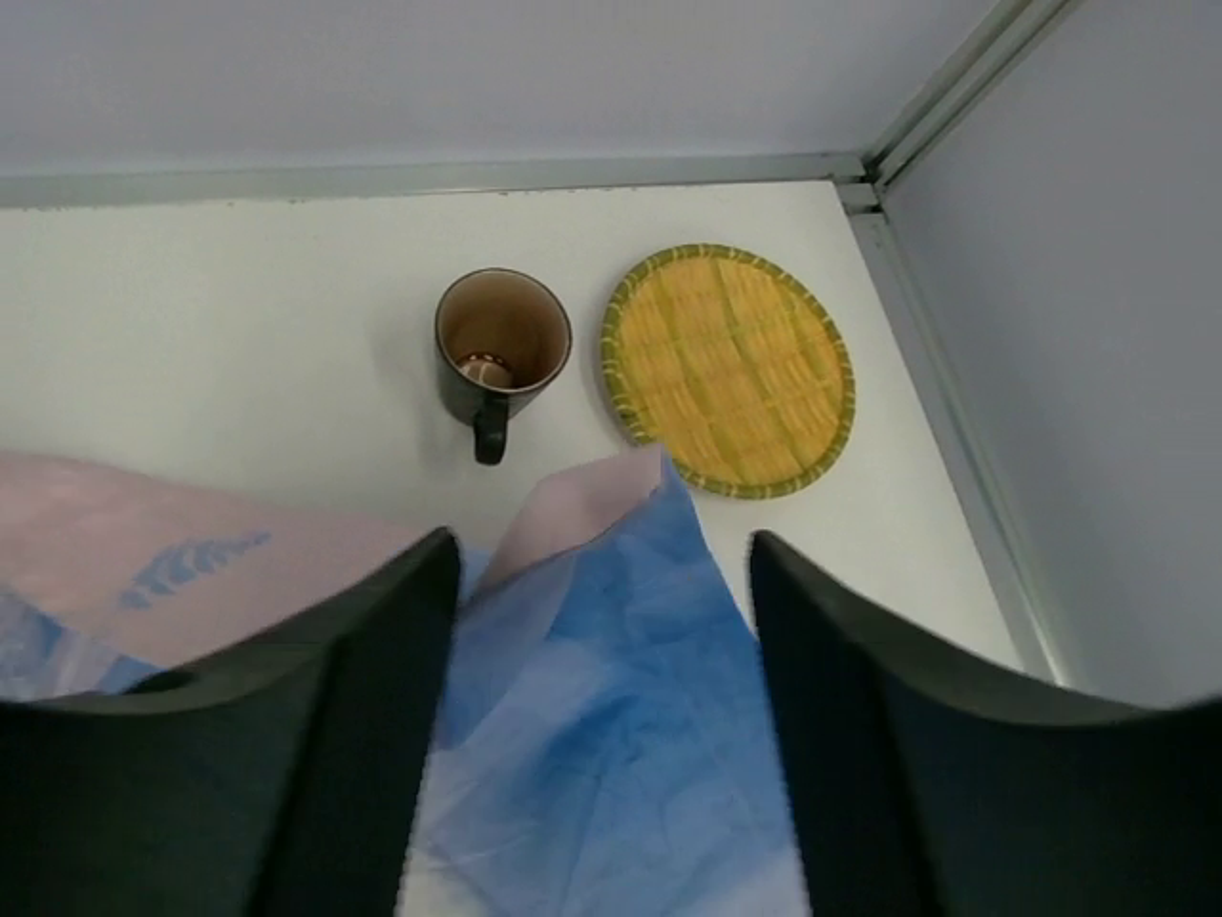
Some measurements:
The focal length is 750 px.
What's the range from the camera to the round woven yellow plate?
a) 0.319 metres
b) 0.490 metres
b) 0.490 metres
Width of the round woven yellow plate greater than 0.24 metres?
a) No
b) Yes
a) No
Estimate the distance between the camera and the dark cup.
a) 0.410 metres
b) 0.682 metres
c) 1.134 metres
d) 0.246 metres
a) 0.410 metres
